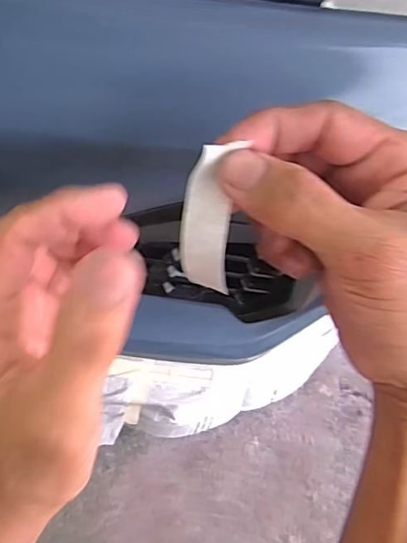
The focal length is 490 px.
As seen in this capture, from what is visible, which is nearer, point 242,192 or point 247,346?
point 242,192

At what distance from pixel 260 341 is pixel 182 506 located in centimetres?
28.5

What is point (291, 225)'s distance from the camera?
0.625 feet

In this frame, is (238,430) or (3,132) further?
(238,430)

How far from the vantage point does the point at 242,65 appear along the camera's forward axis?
0.268m

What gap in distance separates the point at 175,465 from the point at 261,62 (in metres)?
0.590

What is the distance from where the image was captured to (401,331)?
0.634 ft

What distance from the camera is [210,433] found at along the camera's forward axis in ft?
2.446

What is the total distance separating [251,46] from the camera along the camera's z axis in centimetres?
26.6

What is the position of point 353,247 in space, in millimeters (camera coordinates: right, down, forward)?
(52, -9, 184)

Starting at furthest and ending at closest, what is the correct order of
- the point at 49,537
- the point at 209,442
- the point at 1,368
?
the point at 209,442 > the point at 49,537 > the point at 1,368

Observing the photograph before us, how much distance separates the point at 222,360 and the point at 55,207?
0.424 meters

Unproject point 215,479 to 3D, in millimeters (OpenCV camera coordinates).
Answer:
(13, 298, 717)

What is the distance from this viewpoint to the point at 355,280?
18.8 cm

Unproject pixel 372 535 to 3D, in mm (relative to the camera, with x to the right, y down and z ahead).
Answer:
(78, 124, 245)

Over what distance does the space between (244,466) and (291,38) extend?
625 millimetres

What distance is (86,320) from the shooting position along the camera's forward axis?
0.543 ft

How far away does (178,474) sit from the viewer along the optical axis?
70.0 cm

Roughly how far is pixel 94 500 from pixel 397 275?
0.610 m

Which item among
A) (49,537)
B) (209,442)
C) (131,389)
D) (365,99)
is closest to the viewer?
(365,99)

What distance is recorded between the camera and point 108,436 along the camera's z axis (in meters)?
0.626

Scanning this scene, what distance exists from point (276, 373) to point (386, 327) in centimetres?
53.7

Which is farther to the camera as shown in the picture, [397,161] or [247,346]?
[247,346]
